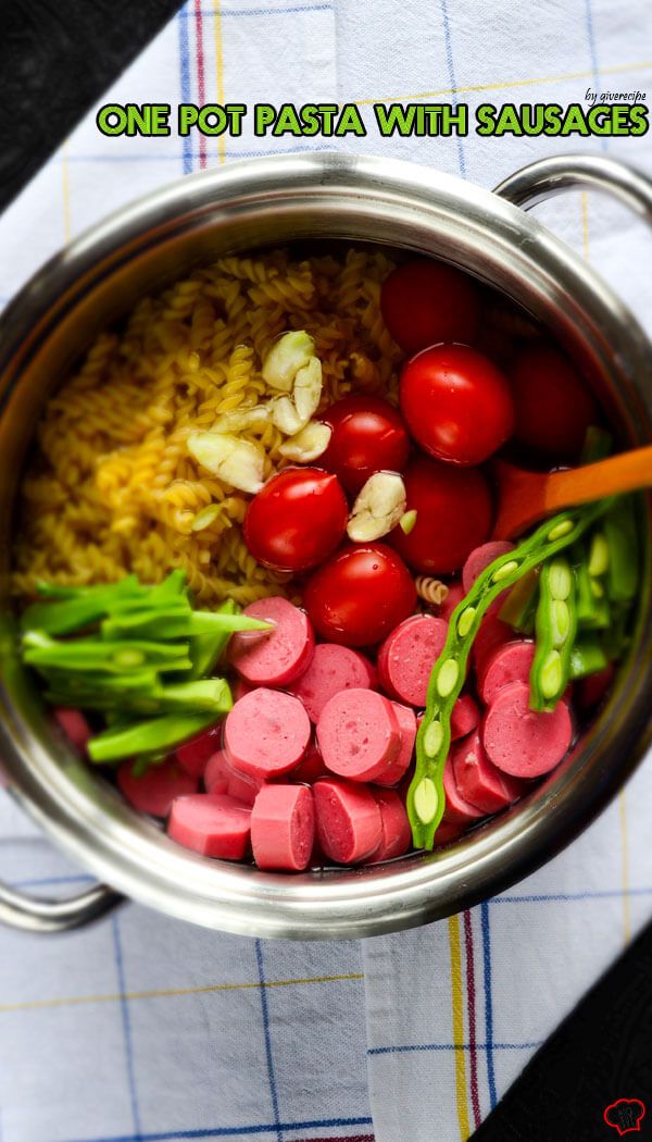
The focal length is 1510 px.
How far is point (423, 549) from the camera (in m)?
0.408
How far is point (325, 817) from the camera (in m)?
0.397
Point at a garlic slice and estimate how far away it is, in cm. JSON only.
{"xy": [299, 400], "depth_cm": 39.5}
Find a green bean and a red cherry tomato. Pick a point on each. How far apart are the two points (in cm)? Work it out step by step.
Green bean: at (459, 658), depth ≈ 39.2 cm
Red cherry tomato: at (455, 404), depth ≈ 38.7 cm
Gap in the image plane ≈ 6.6 cm
Depth gap = 39.2 − 38.7 = 0.5 cm
Straight-line distance = √(gap in the image plane² + depth gap²) = √(6.6² + 0.5²) = 6.6 cm
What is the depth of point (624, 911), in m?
0.433
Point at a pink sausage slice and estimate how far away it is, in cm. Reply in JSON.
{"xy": [525, 733], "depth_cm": 39.4}
